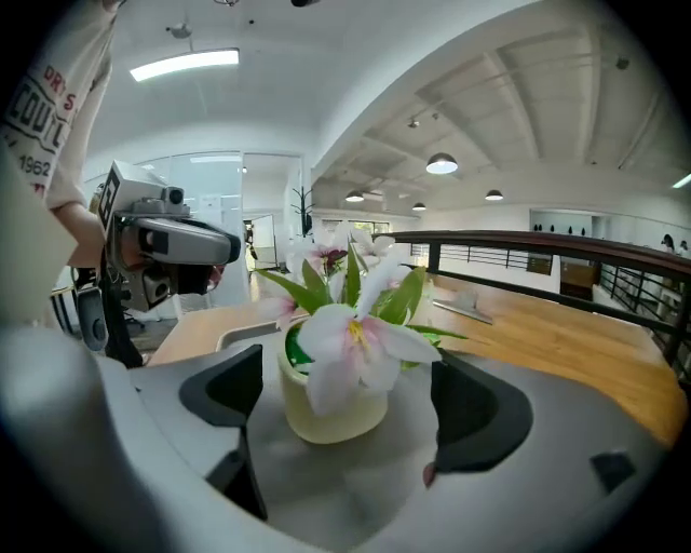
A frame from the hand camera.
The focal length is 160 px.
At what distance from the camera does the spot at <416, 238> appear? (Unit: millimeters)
Roughly 959 millimeters from the viewpoint.

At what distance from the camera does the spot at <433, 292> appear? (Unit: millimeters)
Roughly 521 millimeters from the viewpoint.

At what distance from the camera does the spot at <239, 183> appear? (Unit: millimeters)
Roughly 2048 millimeters from the viewpoint.

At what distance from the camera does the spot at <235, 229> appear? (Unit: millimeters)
Roughly 2169 millimeters from the viewpoint.

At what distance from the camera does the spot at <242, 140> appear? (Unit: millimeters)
Roughly 1805 millimeters from the viewpoint.

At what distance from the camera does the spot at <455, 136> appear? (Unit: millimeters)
Roughly 2749 millimeters from the viewpoint.

